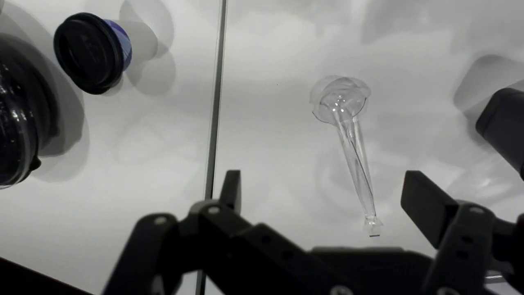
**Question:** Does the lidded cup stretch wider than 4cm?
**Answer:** yes

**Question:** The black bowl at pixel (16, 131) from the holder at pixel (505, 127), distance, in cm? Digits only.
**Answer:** 58.2

